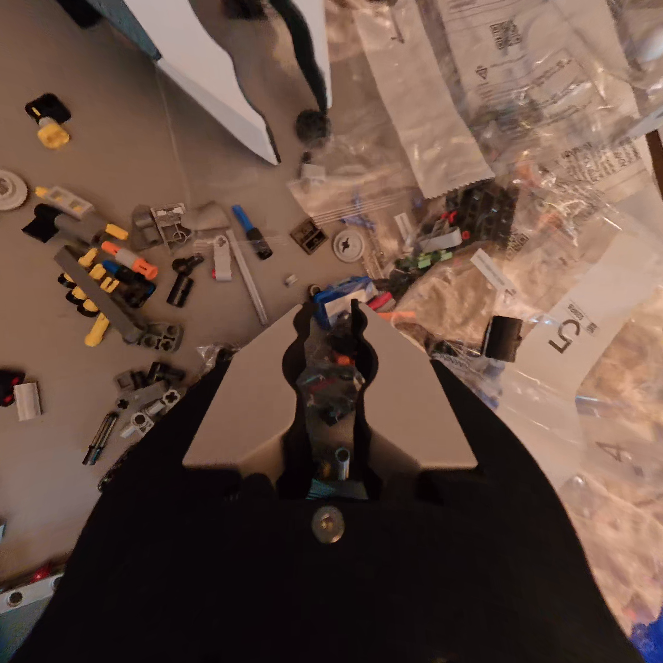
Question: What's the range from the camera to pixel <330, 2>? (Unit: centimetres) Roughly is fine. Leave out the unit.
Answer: 17

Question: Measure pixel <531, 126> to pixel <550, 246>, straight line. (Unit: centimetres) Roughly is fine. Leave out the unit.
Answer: 8

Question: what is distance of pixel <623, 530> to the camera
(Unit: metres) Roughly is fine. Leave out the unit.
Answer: 0.17

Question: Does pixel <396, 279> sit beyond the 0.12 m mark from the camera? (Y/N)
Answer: Y.

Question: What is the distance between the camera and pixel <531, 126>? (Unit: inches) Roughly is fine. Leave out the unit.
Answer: 7

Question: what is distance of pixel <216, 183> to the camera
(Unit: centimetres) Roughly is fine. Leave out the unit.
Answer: 16

